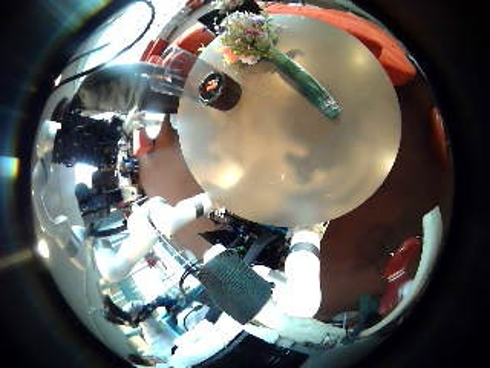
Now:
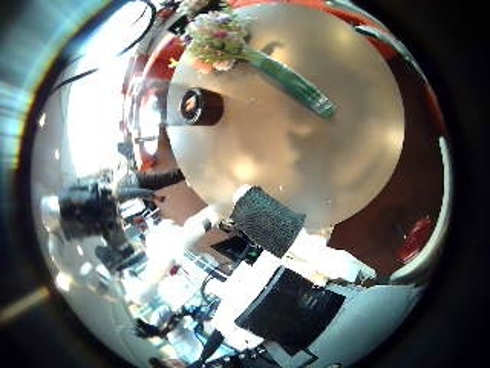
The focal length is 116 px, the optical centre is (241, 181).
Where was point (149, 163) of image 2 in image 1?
[147, 148]
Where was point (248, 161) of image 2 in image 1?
[253, 150]
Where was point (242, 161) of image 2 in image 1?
[247, 149]
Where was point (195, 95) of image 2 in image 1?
[217, 79]
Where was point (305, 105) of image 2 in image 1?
[314, 103]
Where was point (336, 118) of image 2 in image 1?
[339, 120]
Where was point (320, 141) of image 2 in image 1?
[323, 138]
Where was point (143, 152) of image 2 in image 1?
[142, 137]
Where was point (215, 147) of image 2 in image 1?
[222, 133]
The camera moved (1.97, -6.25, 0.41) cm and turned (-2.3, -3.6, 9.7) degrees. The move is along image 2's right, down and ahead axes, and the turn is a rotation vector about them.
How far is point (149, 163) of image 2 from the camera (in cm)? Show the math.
In image 1: (147, 148)
Lens distortion: too large to triangulate
Depth by eye ~ 214.2 cm
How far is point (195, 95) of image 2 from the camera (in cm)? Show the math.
In image 1: (217, 79)
Lens distortion: too large to triangulate
Depth by eye ~ 24.6 cm
